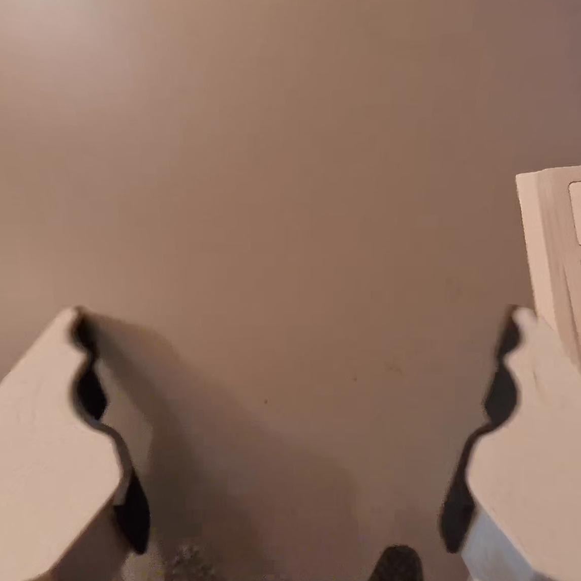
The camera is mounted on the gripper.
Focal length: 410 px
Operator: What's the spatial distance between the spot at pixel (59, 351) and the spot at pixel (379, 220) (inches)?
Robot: Approx. 4.3 in
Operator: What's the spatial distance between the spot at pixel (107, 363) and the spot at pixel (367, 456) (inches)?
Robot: Approx. 3.7 in
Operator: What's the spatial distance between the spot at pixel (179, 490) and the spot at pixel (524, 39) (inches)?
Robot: Approx. 8.1 in
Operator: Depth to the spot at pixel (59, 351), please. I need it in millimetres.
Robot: Approx. 103 mm
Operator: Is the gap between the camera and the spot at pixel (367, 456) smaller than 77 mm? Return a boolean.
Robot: False
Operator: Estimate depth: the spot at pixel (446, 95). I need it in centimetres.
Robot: Approx. 16.0 cm
